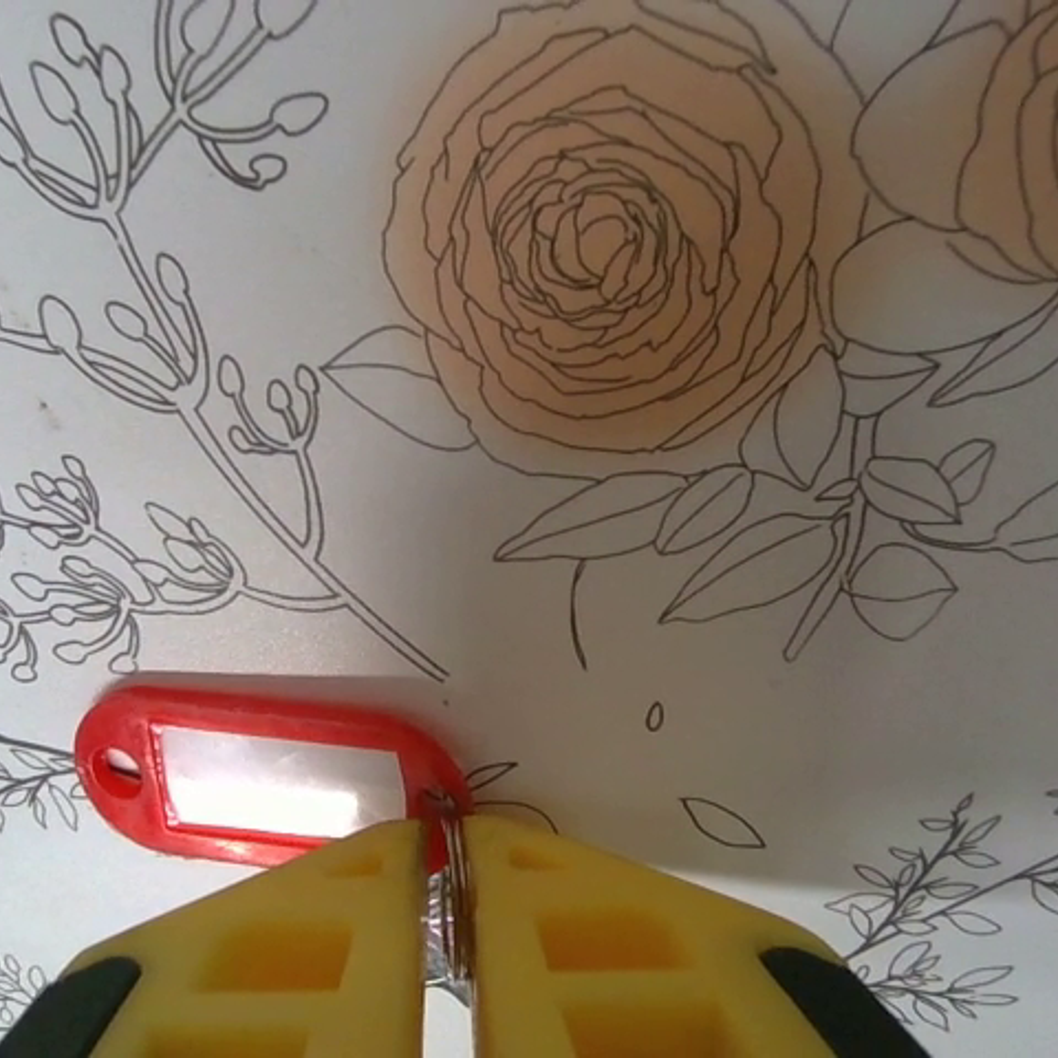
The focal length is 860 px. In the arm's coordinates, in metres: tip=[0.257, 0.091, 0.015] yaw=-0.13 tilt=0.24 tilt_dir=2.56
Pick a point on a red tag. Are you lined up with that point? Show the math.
Red tag: at (274, 772)
Spot straight below the gripper: (455, 820)
Gap right in the picture ≈ -0.021 m
Gap up in the picture ≈ 0.005 m
Picture right, in the arm's axes = (cos(yaw), sin(yaw)) = (cos(-0.13), sin(-0.13)) = (0.992, -0.130)
Picture up, in the arm's axes = (-sin(yaw), cos(yaw)) = (0.130, 0.992)
Move = gap right * picture right + gap up * picture up = -0.021 * (0.992, -0.130) + 0.005 * (0.130, 0.992) = (-0.020, 0.008) m
Goal = tip + move = (0.257, 0.091) + (-0.020, 0.008) = (0.237, 0.099) m
Length of the move = sqrt((-0.020)^2 + 0.008^2) = 0.022 m
Lined up (within 0.02 m)? 0.022 >= 0.02, so no
